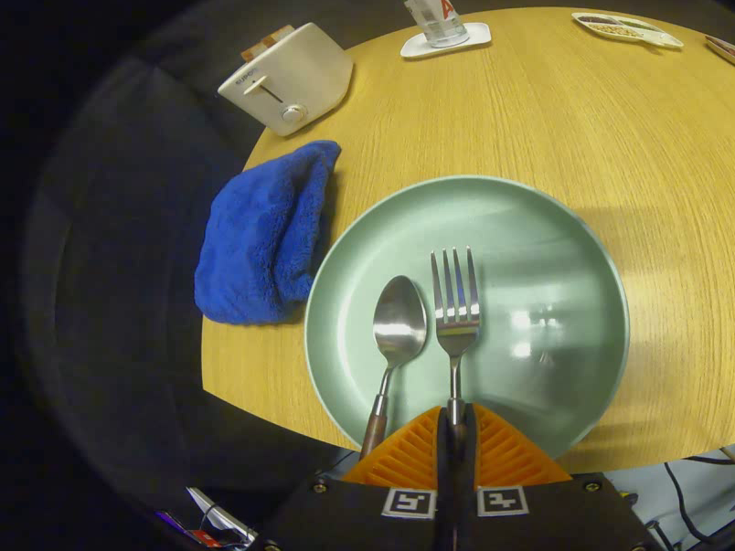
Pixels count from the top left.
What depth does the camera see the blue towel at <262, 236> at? 0.212 m
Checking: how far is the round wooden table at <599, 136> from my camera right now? 0.151 m
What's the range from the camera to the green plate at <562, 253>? 0.132 m
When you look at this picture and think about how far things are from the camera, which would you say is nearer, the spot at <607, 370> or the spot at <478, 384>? the spot at <607, 370>
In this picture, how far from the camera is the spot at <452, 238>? 0.176 m
